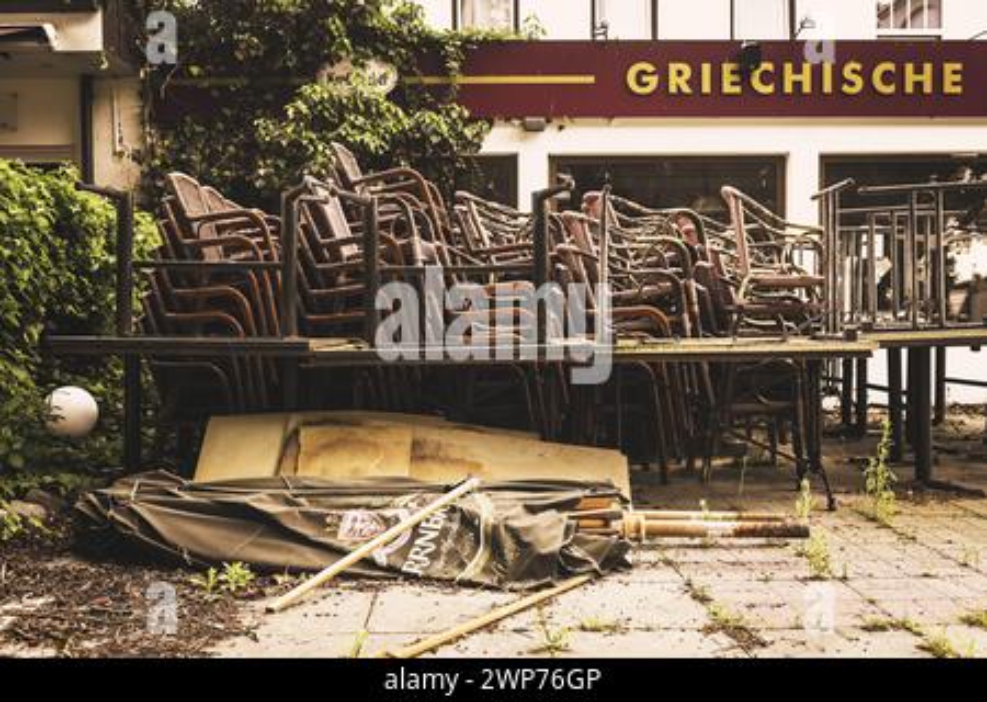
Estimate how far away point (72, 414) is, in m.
5.973
